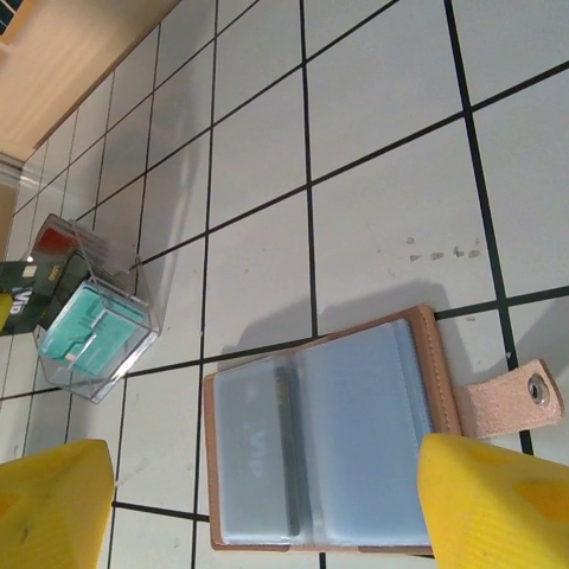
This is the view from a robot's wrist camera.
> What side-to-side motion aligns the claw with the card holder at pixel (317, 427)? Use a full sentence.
The lateral move that lines the hand up with the card holder at pixel (317, 427) is 31 millimeters right.
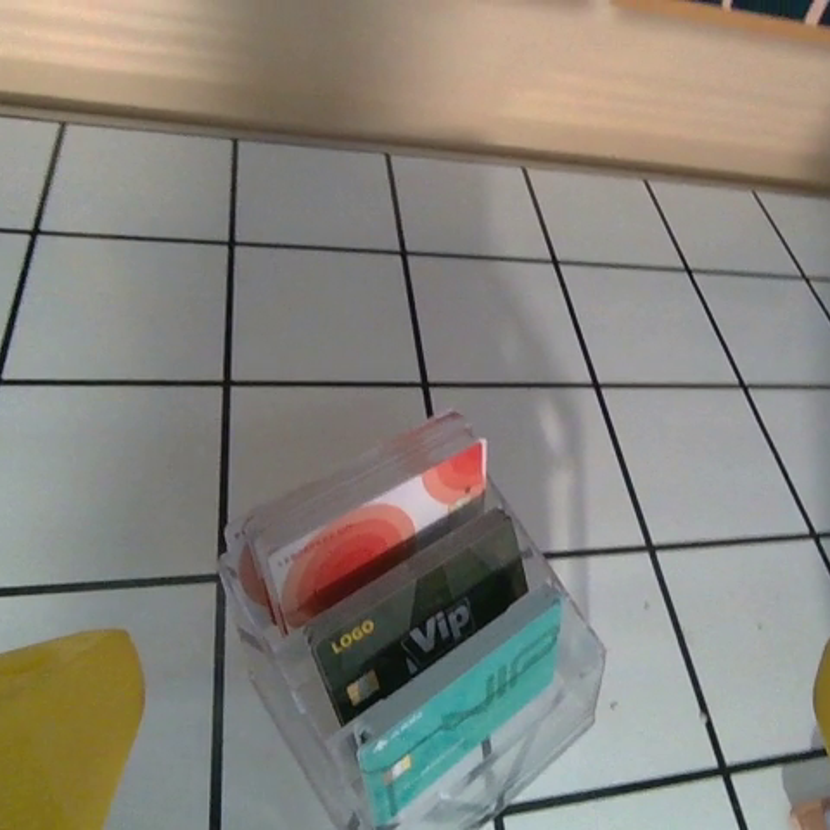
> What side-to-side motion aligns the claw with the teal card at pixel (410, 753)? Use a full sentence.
The lateral move that lines the hand up with the teal card at pixel (410, 753) is 20 millimeters left.
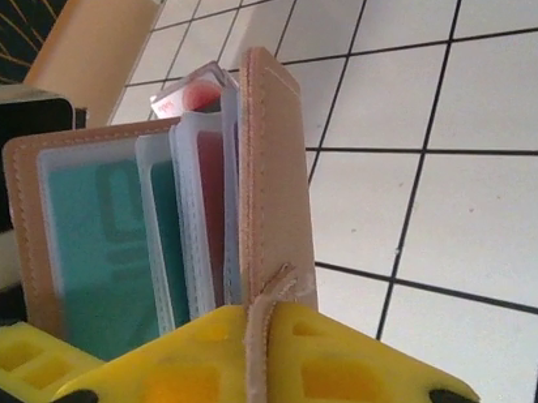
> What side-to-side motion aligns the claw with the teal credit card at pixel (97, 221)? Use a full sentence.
The lateral move that lines the hand up with the teal credit card at pixel (97, 221) is 40 millimeters left.
